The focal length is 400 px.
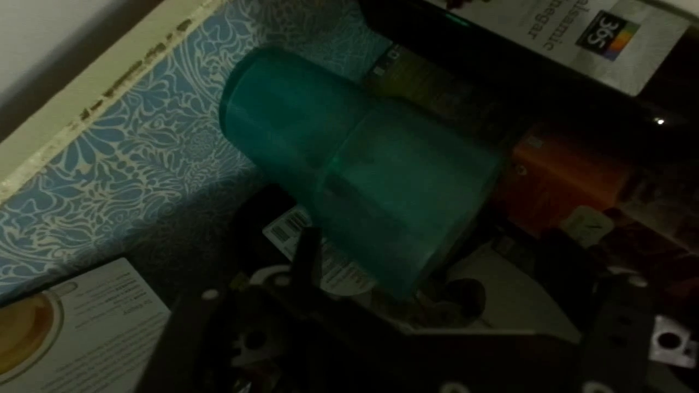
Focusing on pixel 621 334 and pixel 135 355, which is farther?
pixel 135 355

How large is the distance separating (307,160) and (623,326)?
14.0 centimetres

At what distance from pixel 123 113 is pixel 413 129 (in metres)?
0.133

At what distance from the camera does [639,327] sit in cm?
8.9

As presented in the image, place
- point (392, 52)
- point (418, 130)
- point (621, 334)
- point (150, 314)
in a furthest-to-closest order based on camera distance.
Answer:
point (392, 52), point (150, 314), point (418, 130), point (621, 334)

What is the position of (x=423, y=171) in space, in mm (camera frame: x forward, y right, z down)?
(172, 31, -11)

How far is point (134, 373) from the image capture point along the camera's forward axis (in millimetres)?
184

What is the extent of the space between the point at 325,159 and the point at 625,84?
0.141 metres

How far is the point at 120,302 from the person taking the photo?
8.20 inches

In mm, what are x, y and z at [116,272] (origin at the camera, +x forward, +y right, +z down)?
(220, -130, 41)

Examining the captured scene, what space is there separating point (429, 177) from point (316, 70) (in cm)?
9.2

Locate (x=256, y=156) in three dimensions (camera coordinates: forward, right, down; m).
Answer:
(0.220, -0.052, -0.023)

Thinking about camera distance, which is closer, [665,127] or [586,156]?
[665,127]

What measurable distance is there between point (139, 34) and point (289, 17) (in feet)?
0.263

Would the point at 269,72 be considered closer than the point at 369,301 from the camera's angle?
Yes

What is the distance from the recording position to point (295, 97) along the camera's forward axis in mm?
202

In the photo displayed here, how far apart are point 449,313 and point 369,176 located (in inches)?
7.07

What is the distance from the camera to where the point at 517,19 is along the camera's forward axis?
0.204 meters

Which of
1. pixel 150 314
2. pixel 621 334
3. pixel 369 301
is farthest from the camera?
pixel 369 301

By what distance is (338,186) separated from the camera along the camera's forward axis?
18.4 cm

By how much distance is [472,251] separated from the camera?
36.6 centimetres

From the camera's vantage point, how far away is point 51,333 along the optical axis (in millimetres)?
187

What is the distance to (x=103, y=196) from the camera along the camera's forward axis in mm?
200
